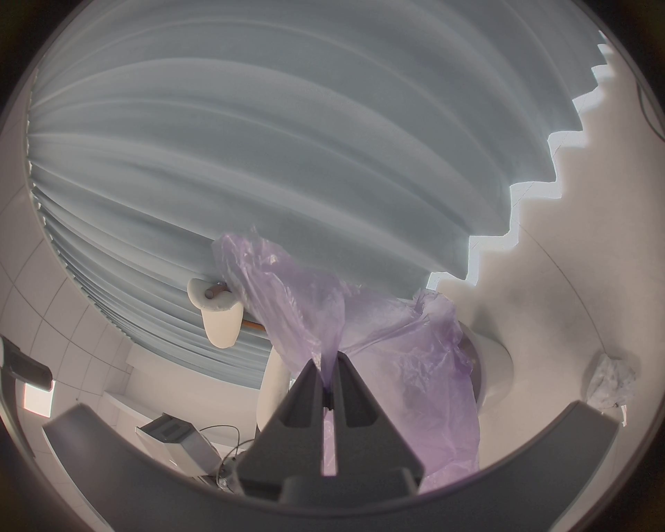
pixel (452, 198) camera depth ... 341 millimetres
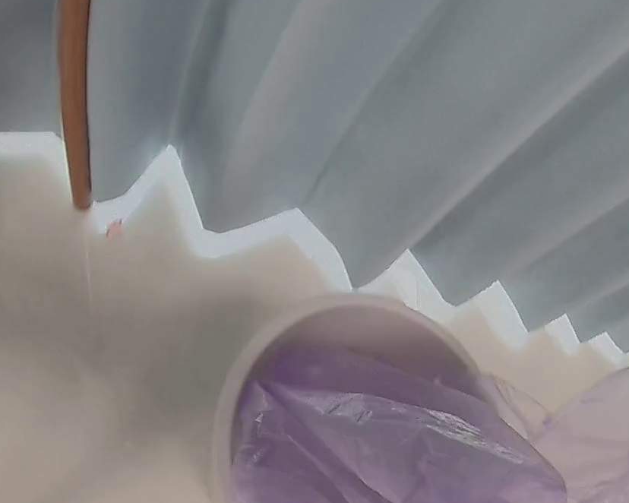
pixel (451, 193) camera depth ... 408 millimetres
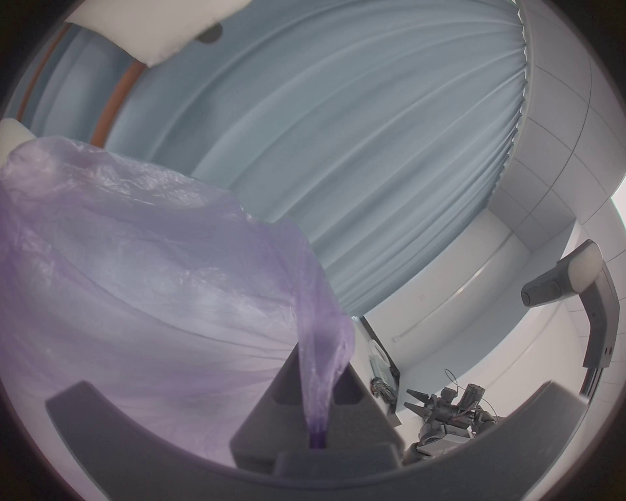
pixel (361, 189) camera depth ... 488 millimetres
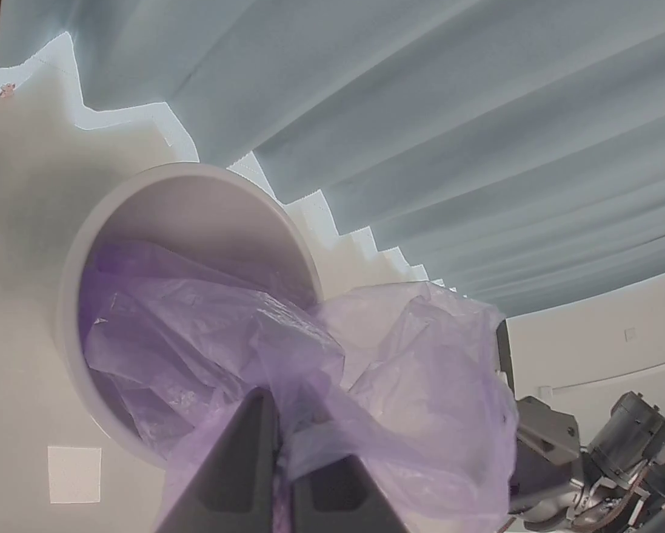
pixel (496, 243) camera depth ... 918 millimetres
